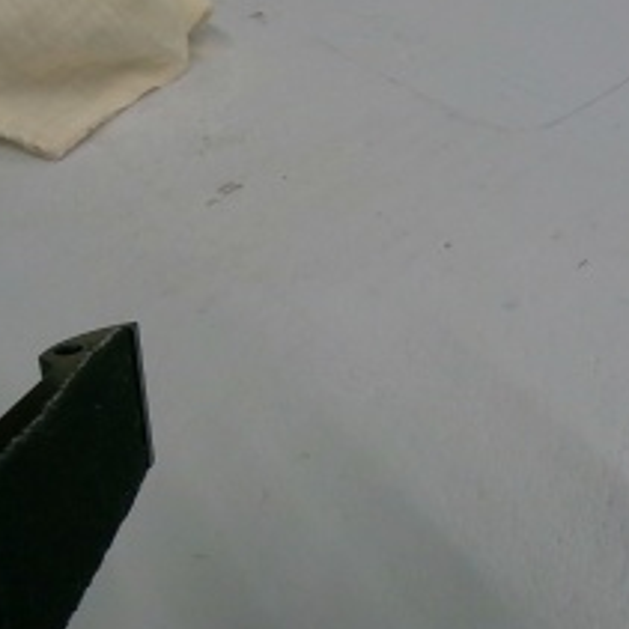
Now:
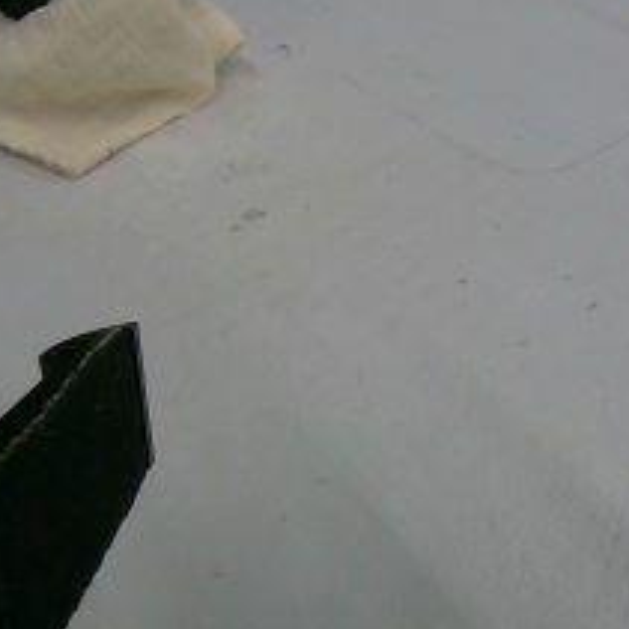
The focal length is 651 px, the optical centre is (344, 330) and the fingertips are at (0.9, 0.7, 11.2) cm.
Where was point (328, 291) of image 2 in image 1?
[308, 261]
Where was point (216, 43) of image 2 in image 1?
[185, 9]
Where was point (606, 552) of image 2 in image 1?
[601, 515]
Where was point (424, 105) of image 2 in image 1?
[405, 67]
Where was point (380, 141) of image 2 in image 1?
[359, 106]
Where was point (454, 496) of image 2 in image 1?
[443, 464]
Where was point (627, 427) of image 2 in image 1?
[620, 387]
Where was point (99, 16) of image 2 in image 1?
out of view
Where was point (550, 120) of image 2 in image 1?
[536, 75]
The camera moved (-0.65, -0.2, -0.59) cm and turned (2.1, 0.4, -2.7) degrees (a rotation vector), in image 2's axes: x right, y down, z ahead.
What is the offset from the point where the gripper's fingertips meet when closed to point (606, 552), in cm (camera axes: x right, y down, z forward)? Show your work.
Match in image 1: (601, 515)
Lens distortion: small
With the camera's turn undone = (601, 515) rotated by (-2.1, -0.4, 2.7) degrees = (589, 552)
Parallax in x = 589 − 606 = -17 px
Pixels from centre = 589 − 344 = 245 px
Depth = (focal length × move right − pixels from centre × move ahead) ÷ parallax = (651 × (-0.65) − 245 × (-0.59)) ÷ (-17) = (-423.15 − (-144.55)) ÷ (-17) = -278.6 ÷ (-17) = 16.4 cm
Right of the camera = (x − centre x) × depth ÷ focal length = (606 − 344) × 16.4 ÷ 651 = 6.6 cm
Down from the camera = (y − centre y) × depth ÷ focal length = (552 − 330) × 16.4 ÷ 651 = 5.6 cm
From the fingertips = (right, down, depth) − fingertips = (6.6, 5.6, 16.4) − (0.9, 0.7, 11.2) = (5.7, 4.9, 5.2) cm
If I closed now, would that point be between the fingertips? no
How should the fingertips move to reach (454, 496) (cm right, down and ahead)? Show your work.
Match in image 1: (443, 464)
Lens distortion: small
With the camera's turn undone = (443, 464) rotated by (-2.1, -0.4, 2.7) degrees = (432, 493)
Parallax in x = 432 − 454 = -22 px
Pixels from centre = 432 − 344 = 88 px
Depth = (focal length × move right − pixels from centre × move ahead) ÷ parallax = (651 × (-0.65) − 88 × (-0.59)) ÷ (-22) = (-423.15 − (-51.92)) ÷ (-22) = -371.23 ÷ (-22) = 16.9 cm
Right of the camera = (x − centre x) × depth ÷ focal length = (454 − 344) × 16.9 ÷ 651 = 2.9 cm
Down from the camera = (y − centre y) × depth ÷ focal length = (496 − 330) × 16.9 ÷ 651 = 4.3 cm
From the fingertips = (right, down, depth) − fingertips = (2.9, 4.3, 16.9) − (0.9, 0.7, 11.2) = (2.0, 3.6, 5.7) cm
If I closed now, would that point be between the fingertips? no
